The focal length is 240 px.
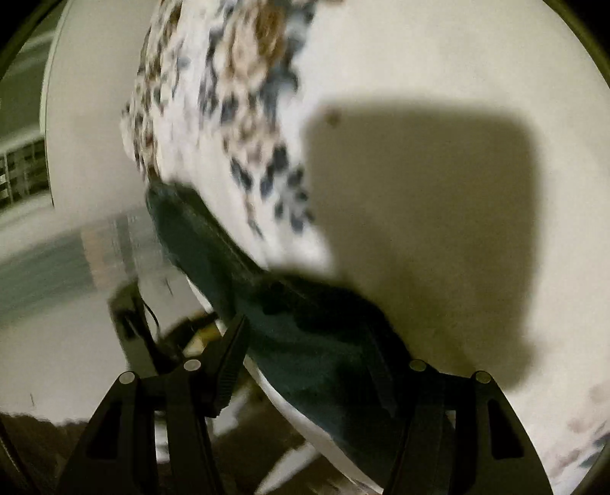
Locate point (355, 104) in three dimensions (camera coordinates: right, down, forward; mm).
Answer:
(21, -62, 78)

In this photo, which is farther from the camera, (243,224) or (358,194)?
(243,224)

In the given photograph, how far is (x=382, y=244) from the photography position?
98 mm

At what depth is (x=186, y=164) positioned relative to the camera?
231 millimetres

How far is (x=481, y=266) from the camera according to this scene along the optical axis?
6.7cm

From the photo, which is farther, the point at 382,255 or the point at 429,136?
the point at 382,255

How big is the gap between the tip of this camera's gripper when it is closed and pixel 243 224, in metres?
0.092

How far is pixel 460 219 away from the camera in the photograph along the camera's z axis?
0.068 metres

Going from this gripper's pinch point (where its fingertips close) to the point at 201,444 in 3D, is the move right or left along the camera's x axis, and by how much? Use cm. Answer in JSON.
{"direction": "left", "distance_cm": 2.6}

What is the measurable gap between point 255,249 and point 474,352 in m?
0.158

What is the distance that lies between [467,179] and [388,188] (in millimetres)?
32

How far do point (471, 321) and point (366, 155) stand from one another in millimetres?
82

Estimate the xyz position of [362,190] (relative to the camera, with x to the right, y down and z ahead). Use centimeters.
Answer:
(2.5, -2.9, 9.4)

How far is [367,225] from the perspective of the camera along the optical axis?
0.327 feet

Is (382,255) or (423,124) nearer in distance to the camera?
(423,124)

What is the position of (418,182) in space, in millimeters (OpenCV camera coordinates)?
(41, -27, 75)

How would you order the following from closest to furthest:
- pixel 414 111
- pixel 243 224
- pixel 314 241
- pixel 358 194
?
pixel 414 111 → pixel 358 194 → pixel 314 241 → pixel 243 224

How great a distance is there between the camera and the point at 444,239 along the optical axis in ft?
0.248

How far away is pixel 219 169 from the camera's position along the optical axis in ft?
0.578

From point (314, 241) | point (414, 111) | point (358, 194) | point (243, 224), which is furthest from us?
point (243, 224)

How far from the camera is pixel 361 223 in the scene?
0.332 feet

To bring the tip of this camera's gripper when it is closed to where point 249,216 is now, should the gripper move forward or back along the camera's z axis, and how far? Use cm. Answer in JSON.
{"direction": "forward", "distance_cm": 3.7}

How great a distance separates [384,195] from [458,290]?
0.049 meters

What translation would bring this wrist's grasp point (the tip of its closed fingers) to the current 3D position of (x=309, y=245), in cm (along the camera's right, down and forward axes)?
(0.2, -4.4, 0.3)

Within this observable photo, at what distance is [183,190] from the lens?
0.234 metres

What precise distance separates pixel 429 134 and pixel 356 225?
0.052 m

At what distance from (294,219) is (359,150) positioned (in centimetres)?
5.8
